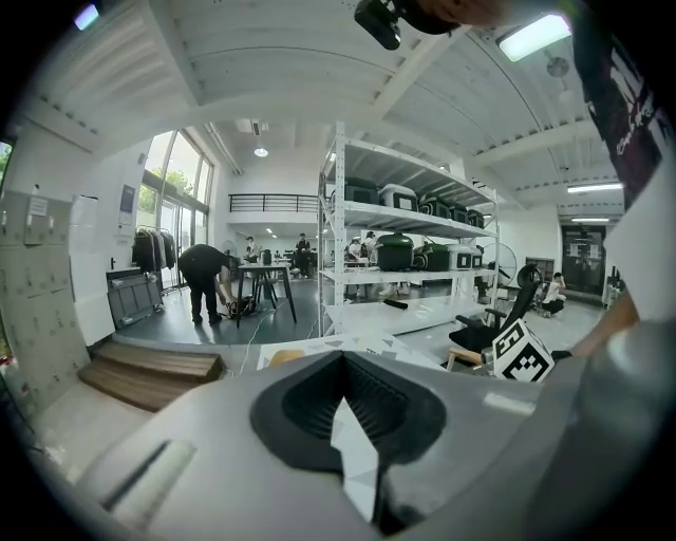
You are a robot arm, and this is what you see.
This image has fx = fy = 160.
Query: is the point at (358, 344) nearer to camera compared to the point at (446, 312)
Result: Yes.
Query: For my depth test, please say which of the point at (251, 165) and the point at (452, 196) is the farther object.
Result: The point at (251, 165).
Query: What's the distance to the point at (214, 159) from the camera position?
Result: 3.84 m.
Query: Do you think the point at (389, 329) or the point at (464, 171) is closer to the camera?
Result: The point at (389, 329).
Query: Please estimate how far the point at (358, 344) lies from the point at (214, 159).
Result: 6.70 m.
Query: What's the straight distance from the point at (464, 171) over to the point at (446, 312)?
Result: 2.01 m.
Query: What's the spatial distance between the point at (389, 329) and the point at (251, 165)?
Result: 7.13 m.
